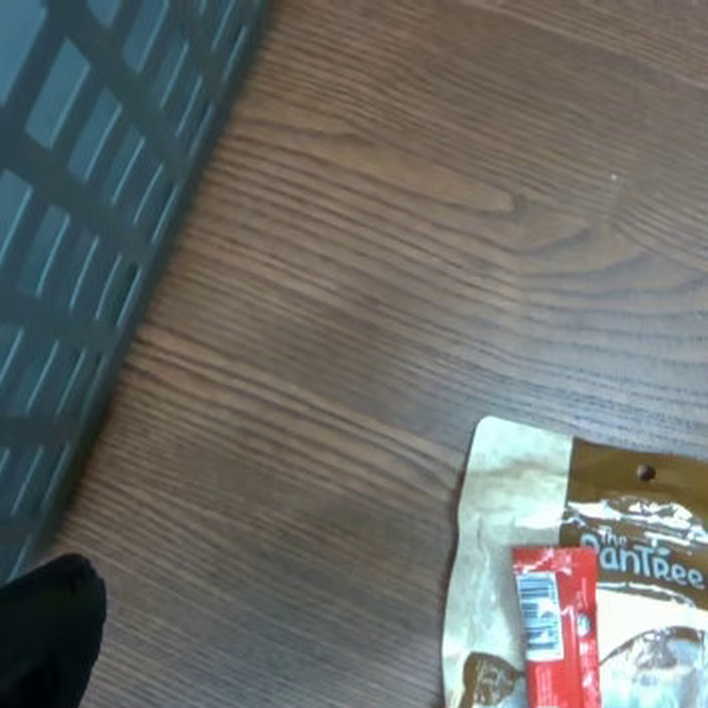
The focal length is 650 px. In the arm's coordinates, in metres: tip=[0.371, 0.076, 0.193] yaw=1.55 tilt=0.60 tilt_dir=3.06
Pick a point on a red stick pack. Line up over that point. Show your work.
Red stick pack: at (558, 570)
Spot straight below the gripper: (418, 503)
Offset right in the picture ≈ 0.056 m
Offset up in the picture ≈ -0.024 m
Picture right, in the arm's axes = (cos(yaw), sin(yaw)) = (cos(1.55), sin(1.55)) = (0.021, 1.000)
Picture up, in the arm's axes = (-sin(yaw), cos(yaw)) = (-1.000, 0.021)
Move = offset right × picture right + offset up × picture up = 0.056 × (0.021, 1.000) + (-0.024) × (-1.000, 0.021) = (0.025, 0.055) m
Goal = tip + move = (0.371, 0.076) + (0.025, 0.055) = (0.396, 0.131) m
Length of the move = √(0.025² + 0.055²) = 0.060 m
Lined up before the move (within 0.02 m)? 0.060 ≥ 0.02, so no
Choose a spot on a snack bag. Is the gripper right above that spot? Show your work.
Snack bag: at (690, 528)
Spot straight below the gripper: (418, 503)
Offset right in the picture ≈ 0.116 m
Offset up in the picture ≈ -0.010 m
Picture right, in the arm's axes = (cos(yaw), sin(yaw)) = (cos(1.55), sin(1.55)) = (0.021, 1.000)
Picture up, in the arm's axes = (-sin(yaw), cos(yaw)) = (-1.000, 0.021)
Move = offset right × picture right + offset up × picture up = 0.116 × (0.021, 1.000) + (-0.010) × (-1.000, 0.021) = (0.012, 0.116) m
Goal = tip + move = (0.371, 0.076) + (0.012, 0.116) = (0.383, 0.192) m
Length of the move = √(0.012² + 0.116²) = 0.117 m
Lined up (within 0.02 m)? 0.117 ≥ 0.02, so no
